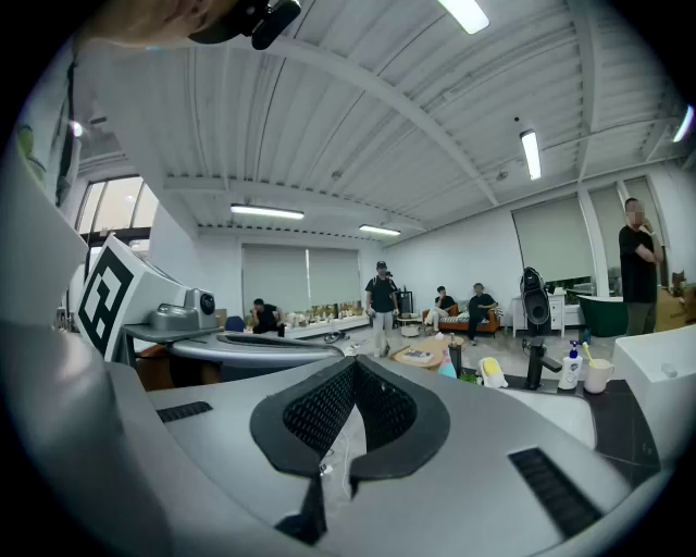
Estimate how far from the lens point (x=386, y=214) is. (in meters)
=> 3.311
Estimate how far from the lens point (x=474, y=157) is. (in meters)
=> 1.683
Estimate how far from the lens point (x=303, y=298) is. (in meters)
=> 4.208
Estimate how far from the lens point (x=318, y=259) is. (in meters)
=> 4.519
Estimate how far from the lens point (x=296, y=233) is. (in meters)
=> 4.145
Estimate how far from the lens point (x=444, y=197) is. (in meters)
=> 2.786
